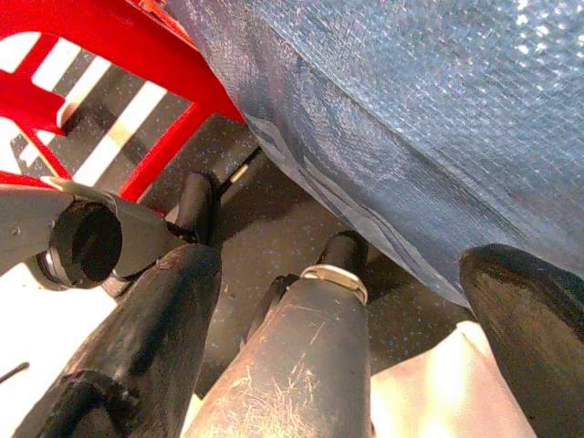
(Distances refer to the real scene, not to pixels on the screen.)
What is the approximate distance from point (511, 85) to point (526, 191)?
3.5cm

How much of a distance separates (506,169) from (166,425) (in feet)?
0.345

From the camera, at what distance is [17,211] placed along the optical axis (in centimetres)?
28.8

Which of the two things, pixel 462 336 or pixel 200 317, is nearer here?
pixel 200 317

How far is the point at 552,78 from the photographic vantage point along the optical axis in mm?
78

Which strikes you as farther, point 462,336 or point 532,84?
point 462,336

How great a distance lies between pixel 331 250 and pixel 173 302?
51.0 centimetres

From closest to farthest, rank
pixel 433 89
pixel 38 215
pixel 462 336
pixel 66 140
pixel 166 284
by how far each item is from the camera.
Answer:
pixel 166 284 < pixel 433 89 < pixel 38 215 < pixel 462 336 < pixel 66 140

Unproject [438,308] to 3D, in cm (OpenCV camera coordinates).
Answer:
(22.8, 14.7, 57.4)

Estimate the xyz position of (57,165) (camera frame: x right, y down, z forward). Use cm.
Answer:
(-46.1, -9.6, 72.0)

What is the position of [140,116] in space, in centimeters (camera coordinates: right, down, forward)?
(-30.7, -19.8, 74.2)

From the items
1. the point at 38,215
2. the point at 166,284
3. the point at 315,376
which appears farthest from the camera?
the point at 38,215

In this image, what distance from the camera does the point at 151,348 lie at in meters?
0.061

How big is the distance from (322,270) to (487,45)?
253 millimetres

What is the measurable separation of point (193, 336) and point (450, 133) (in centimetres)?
8.9

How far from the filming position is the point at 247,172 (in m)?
0.668

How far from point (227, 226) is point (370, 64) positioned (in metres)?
0.604

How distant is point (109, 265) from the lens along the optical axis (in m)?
0.369

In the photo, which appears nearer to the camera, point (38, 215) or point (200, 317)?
point (200, 317)

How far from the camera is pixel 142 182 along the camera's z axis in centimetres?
62.5

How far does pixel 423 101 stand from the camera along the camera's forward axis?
0.351 feet

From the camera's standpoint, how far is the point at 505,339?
86mm

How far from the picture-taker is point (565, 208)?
0.100 metres
